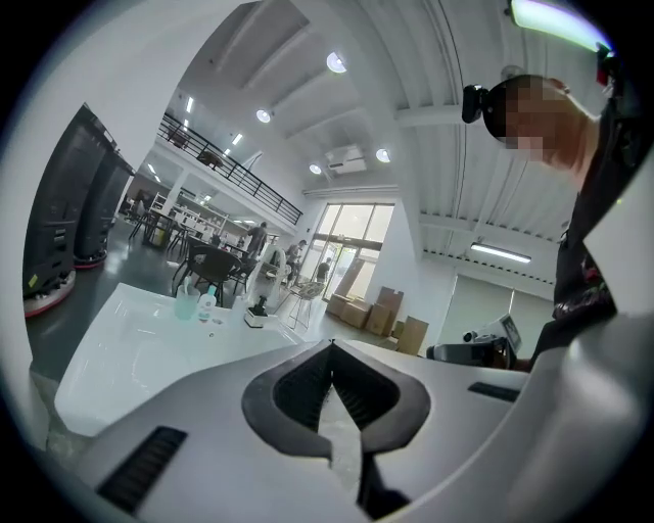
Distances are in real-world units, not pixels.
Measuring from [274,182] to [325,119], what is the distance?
3.090 m

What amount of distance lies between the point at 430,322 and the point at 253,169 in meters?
7.626

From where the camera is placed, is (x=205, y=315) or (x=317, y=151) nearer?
(x=205, y=315)

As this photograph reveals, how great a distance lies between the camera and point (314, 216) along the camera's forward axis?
6508 millimetres

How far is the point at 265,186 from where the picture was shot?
539.3cm

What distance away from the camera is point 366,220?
17.956 feet

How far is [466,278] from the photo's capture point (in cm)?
342.1

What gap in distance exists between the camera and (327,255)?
5.859 m

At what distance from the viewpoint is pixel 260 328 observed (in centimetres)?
60.0

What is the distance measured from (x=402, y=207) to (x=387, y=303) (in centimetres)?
317.5

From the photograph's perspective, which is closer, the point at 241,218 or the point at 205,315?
the point at 205,315

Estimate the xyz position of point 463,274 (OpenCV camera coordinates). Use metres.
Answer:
(3.652, 0.317, 3.429)

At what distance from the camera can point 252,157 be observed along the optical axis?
185.51 inches

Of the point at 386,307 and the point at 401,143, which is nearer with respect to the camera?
the point at 401,143

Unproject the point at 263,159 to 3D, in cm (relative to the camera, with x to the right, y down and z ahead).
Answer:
(-249.7, -388.4, 492.2)

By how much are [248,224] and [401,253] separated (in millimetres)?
5467

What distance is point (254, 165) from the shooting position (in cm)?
486.2
